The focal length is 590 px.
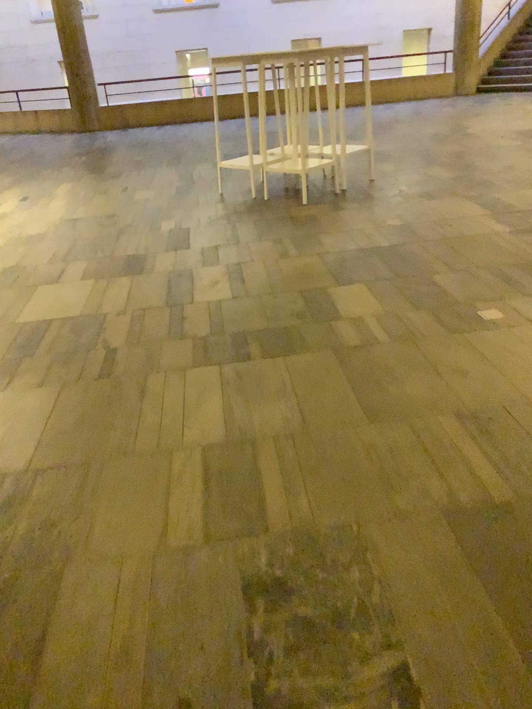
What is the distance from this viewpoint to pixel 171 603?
1428 millimetres

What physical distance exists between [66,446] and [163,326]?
1.01 metres

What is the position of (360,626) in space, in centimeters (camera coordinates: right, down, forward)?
(22, 63, 133)

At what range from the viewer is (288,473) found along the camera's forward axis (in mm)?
1837

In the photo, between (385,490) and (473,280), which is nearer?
(385,490)

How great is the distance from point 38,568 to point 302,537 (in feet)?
2.33

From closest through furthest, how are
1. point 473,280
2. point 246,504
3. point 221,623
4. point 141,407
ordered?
point 221,623 → point 246,504 → point 141,407 → point 473,280

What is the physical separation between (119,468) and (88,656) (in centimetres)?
69

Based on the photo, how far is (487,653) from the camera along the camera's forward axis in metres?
1.25

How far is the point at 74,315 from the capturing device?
320cm

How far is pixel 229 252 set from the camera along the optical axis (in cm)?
399

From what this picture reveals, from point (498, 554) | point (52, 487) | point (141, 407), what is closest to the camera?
point (498, 554)

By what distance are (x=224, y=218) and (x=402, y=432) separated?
322 cm

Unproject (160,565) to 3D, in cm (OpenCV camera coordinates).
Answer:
(-27, 57, 154)

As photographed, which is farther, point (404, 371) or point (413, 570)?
point (404, 371)

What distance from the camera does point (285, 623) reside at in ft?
4.44

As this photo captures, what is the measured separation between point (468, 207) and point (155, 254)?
94.4 inches

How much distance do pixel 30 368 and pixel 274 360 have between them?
112 centimetres

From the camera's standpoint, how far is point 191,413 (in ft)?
7.27

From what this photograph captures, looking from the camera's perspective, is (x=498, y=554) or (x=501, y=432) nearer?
(x=498, y=554)

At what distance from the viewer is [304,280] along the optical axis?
3.40 m

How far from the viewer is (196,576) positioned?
1501mm

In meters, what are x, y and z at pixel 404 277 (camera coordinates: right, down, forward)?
(0.79, -0.39, 3.31)
